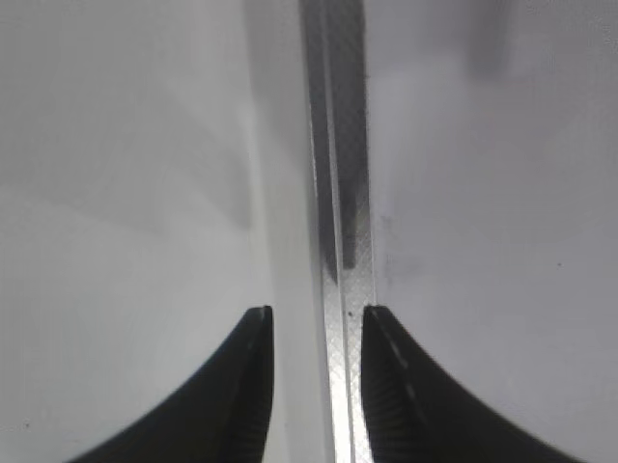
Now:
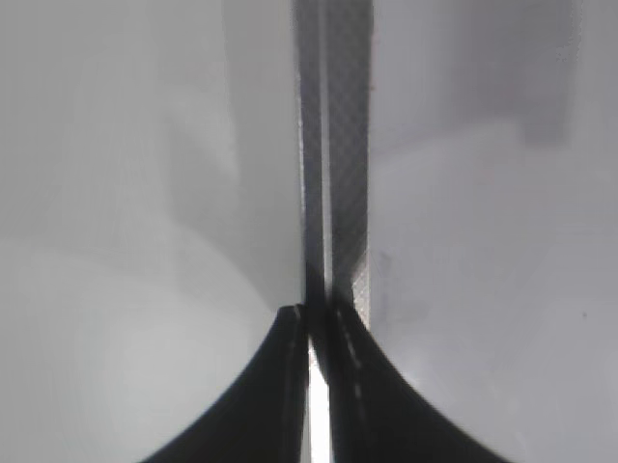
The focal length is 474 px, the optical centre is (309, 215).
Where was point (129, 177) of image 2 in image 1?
[175, 159]
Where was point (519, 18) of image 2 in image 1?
[489, 19]
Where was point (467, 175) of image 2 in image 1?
[452, 149]
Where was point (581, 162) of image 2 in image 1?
[548, 136]
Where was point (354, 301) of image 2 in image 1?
[361, 256]
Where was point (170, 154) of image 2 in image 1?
[207, 139]
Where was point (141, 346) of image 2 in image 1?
[184, 302]
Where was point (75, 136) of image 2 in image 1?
[132, 126]
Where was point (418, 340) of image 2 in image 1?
[417, 293]
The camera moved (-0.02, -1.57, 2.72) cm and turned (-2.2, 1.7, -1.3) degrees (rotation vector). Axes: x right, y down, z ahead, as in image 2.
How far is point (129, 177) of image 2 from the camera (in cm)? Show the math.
Match in image 1: (175, 159)
Lens distortion: small
With the camera's turn undone = (175, 159) rotated by (2.2, -1.7, 1.3) degrees = (160, 137)
Shift in y = 137 − 177 = -40 px
Pixels from centre = 137 − 215 = -78 px
Depth = (focal length × move down − pixels from centre × move ahead) ÷ shift = (474 × (-1.57) − (-78) × 2.72) ÷ (-40) = (-744.18 − (-212.16)) ÷ (-40) = -532.02 ÷ (-40) = 13.3 cm
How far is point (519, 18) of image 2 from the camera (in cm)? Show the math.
Match in image 1: (489, 19)
Lens distortion: small
With the camera's turn undone = (489, 19) rotated by (2.2, -1.7, 1.3) degrees = (481, 4)
Shift in x = 481 − 519 = -38 px
Pixels from centre = 481 − 309 = 172 px
Depth = (focal length × move right − pixels from centre × move ahead) ÷ shift = (474 × (-0.02) − 172 × 2.72) ÷ (-38) = (-9.48 − 467.84) ÷ (-38) = -477.32 ÷ (-38) = 12.6 cm
